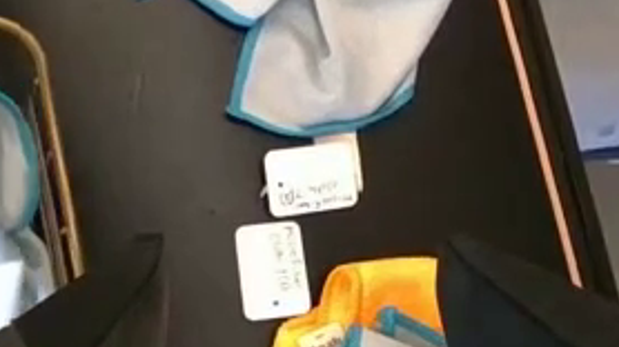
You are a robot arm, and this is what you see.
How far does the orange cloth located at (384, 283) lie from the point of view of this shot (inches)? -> The orange cloth located at (384, 283) sits about 14.6 in away.
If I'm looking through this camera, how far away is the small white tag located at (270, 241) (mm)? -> I'd say 389 mm.
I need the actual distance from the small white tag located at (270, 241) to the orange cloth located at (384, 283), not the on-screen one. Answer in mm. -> I'd say 64 mm.
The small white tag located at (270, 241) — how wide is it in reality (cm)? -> 3.3 cm wide.
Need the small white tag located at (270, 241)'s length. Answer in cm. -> Roughly 5.0 cm at its longest.
